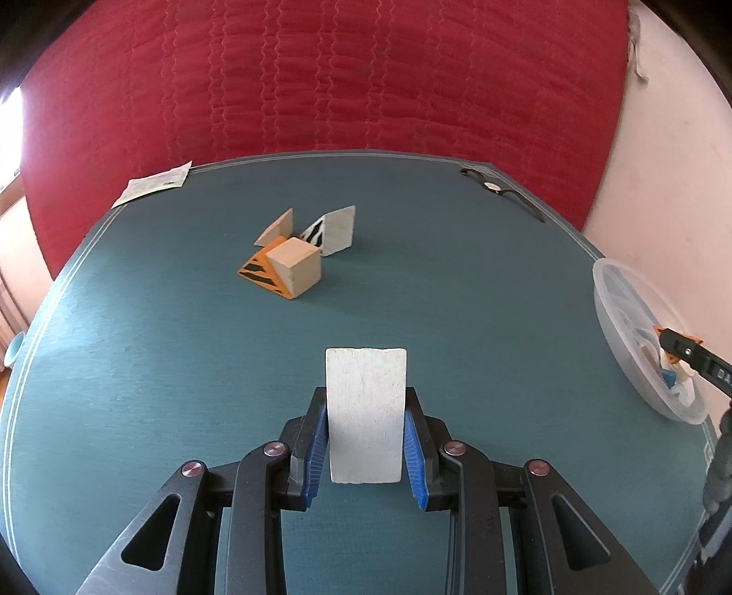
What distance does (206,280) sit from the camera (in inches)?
7.94

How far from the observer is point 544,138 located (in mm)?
500

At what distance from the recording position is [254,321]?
0.589 ft

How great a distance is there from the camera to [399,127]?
46.6cm

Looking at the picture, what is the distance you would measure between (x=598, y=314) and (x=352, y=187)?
1.064 ft

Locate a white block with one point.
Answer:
[366, 414]

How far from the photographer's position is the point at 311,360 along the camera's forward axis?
16.4 cm

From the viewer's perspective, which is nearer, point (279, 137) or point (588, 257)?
point (588, 257)

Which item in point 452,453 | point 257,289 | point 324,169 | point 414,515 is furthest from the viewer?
point 324,169

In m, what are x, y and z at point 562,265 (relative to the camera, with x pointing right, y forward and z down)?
(0.232, 0.276, -0.068)

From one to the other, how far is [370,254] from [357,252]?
1.2 cm

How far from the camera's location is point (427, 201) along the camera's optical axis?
33.3 cm

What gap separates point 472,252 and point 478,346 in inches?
4.71

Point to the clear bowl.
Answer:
[640, 348]

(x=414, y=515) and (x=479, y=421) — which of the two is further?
(x=479, y=421)

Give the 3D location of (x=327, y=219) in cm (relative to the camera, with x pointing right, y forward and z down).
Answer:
(-3.0, 20.4, -7.8)

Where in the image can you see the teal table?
(137, 366)

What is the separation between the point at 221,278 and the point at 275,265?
0.059m

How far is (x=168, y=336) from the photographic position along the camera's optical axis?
6.40 inches

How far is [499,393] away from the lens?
15.8 centimetres
